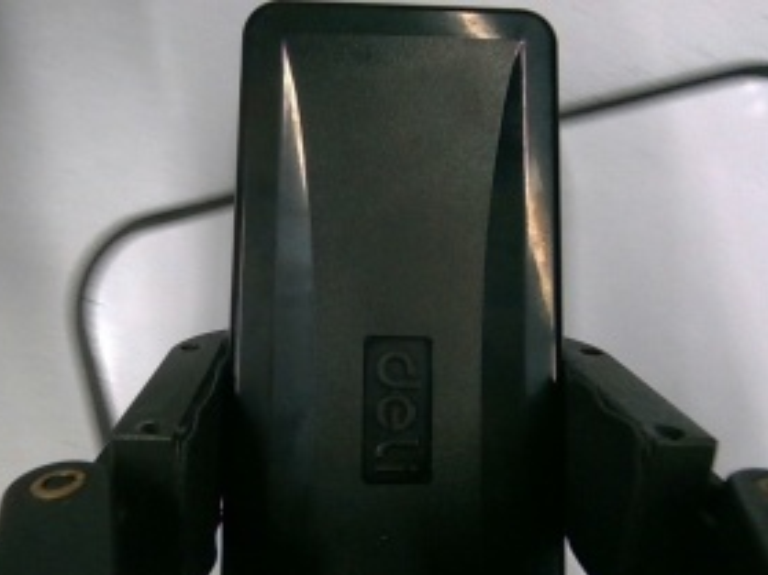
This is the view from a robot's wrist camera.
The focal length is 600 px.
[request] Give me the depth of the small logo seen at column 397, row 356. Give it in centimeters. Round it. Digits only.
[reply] 8
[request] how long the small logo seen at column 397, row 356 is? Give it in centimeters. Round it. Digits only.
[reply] 2
